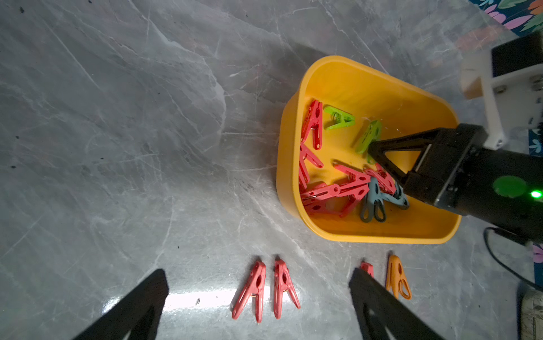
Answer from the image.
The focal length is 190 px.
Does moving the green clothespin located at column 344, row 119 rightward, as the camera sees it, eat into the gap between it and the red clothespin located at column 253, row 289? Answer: no
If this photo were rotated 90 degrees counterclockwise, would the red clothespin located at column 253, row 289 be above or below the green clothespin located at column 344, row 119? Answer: below
